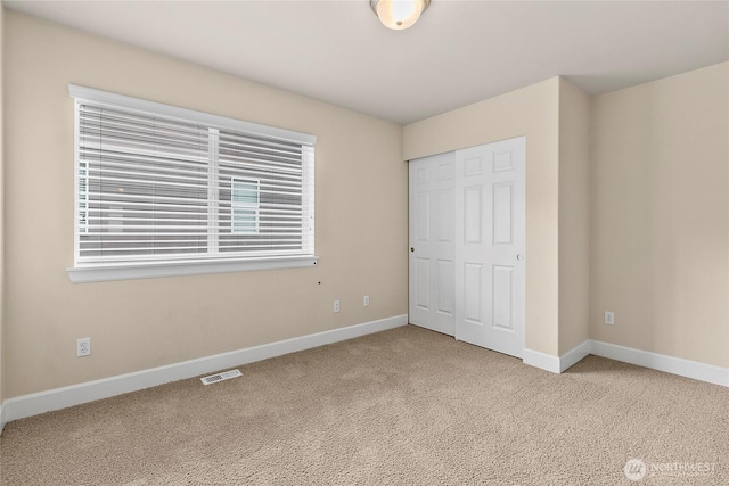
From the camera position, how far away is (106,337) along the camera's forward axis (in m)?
2.52

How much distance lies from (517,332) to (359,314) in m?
1.64

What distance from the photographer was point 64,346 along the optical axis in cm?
237

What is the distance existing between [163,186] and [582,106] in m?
3.69

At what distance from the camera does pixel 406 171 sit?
14.7ft

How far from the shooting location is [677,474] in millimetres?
1761

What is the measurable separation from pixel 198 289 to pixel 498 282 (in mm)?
2728

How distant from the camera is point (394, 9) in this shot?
1924mm

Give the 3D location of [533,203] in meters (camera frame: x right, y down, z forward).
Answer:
(1.50, -0.35, 3.18)

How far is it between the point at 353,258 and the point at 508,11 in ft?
8.52

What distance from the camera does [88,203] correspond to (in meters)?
2.44

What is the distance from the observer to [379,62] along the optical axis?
2.76m

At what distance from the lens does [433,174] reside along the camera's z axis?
13.8 feet

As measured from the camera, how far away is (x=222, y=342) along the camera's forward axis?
10.0 ft

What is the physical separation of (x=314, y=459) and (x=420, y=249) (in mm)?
2887

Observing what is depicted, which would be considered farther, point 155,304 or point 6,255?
point 155,304

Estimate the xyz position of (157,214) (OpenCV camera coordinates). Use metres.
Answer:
(-1.57, -0.22, 2.72)

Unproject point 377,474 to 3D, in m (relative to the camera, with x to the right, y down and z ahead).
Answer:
(0.06, 1.13, 1.75)

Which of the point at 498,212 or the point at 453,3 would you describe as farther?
the point at 498,212

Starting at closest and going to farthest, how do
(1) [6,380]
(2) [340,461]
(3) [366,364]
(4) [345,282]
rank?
(2) [340,461] < (1) [6,380] < (3) [366,364] < (4) [345,282]

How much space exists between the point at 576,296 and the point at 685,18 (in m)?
2.16

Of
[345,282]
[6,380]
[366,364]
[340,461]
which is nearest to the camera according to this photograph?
[340,461]

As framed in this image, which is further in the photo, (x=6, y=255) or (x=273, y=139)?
(x=273, y=139)
